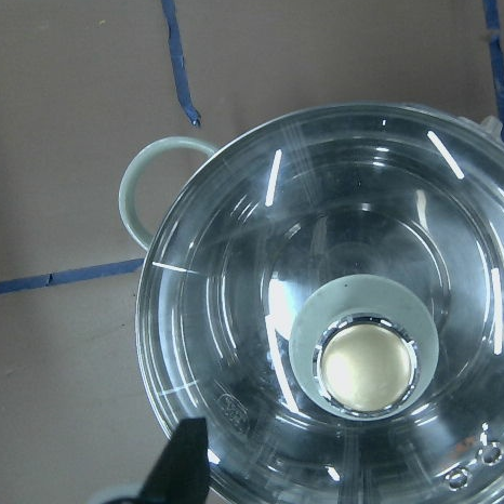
| distance from fingertips to the lid seen at [365, 284] | 83mm |
